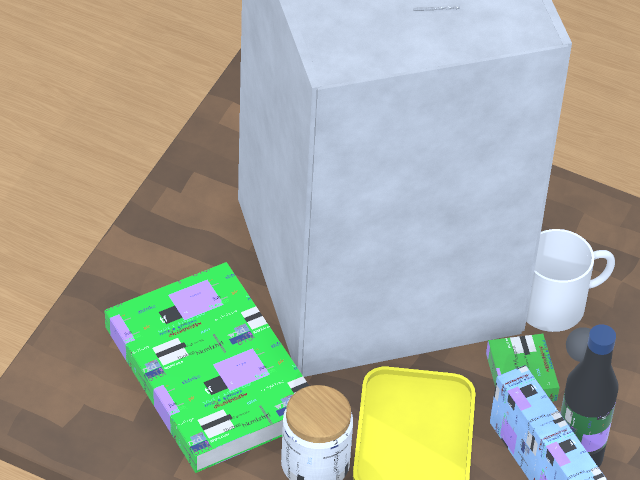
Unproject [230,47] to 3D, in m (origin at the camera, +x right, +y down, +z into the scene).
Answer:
(-0.167, -0.359, 4.567)

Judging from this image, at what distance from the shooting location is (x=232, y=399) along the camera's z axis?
2.91 metres

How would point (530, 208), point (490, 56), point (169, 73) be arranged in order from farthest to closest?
point (169, 73), point (530, 208), point (490, 56)

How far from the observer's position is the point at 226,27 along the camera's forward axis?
4.60 metres

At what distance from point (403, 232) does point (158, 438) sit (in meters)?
0.39

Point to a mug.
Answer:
(563, 280)

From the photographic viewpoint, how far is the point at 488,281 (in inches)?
115.60

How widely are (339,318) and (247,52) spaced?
33.5 centimetres

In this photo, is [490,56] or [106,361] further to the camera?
[106,361]

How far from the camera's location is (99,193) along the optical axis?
4322 millimetres

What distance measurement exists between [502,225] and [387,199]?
0.17 m

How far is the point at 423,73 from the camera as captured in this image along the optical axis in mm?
2621

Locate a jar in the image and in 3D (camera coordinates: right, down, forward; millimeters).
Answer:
(317, 434), at (-3, 222, 2794)

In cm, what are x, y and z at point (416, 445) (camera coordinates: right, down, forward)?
(11.5, 24.5, 291.8)

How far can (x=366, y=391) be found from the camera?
9.734ft

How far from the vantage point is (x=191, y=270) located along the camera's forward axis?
308.3 cm

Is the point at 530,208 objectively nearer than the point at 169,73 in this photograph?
Yes

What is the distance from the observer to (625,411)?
2.97m

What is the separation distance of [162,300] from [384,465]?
1.143ft
